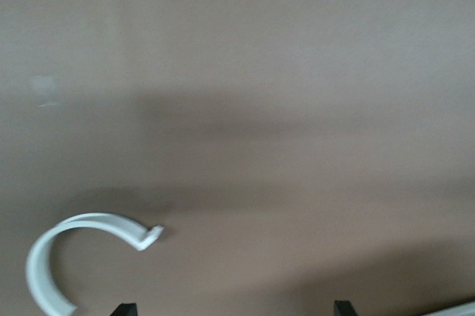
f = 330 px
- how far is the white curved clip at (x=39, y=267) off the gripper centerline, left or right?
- 0.256 meters to the left
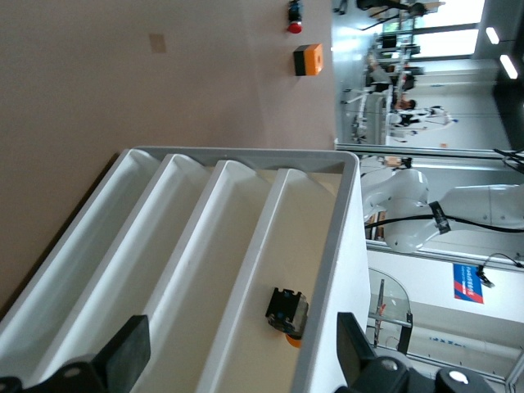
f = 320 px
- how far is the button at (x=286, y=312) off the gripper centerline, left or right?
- 0.032 meters to the right
